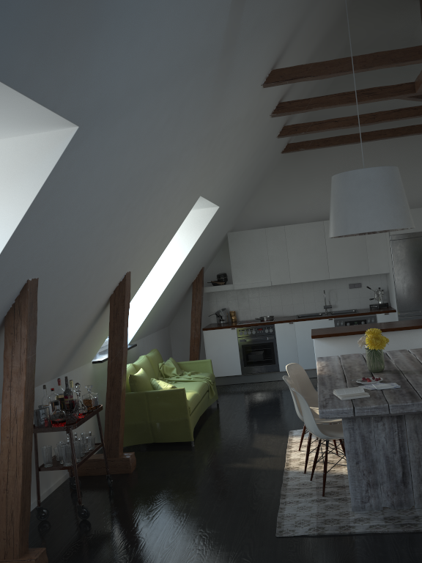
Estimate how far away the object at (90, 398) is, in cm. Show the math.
Opposite edges: (86, 385), (99, 406)
True size ~ 20.8 cm
Size in the image = sqrt((99 - 86)**2 + (406 - 385)**2) = 25 px
Focal length ~ 650 px
Depth = focal length * true size / size in the image = 650 * 20.8 / 25 = 540.8 cm
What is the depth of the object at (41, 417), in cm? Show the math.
Opposite edges: (40, 405), (40, 427)
True size ~ 17.6 cm
Size in the image = 427 - 405 = 22 px
Depth = focal length * true size / size in the image = 650 * 17.6 / 22 = 520.0 cm
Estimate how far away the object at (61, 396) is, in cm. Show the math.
Opposite edges: (58, 378), (62, 410)
True size ~ 27.2 cm
Size in the image = sqrt((62 - 58)**2 + (410 - 378)**2) = 32 px
Depth = focal length * true size / size in the image = 650 * 27.2 / 32 = 552.5 cm
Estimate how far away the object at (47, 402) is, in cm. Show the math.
Opposite edges: (45, 384), (45, 426)
True size ~ 33.7 cm
Size in the image = 426 - 384 = 42 px
Depth = focal length * true size / size in the image = 650 * 33.7 / 42 = 521.5 cm
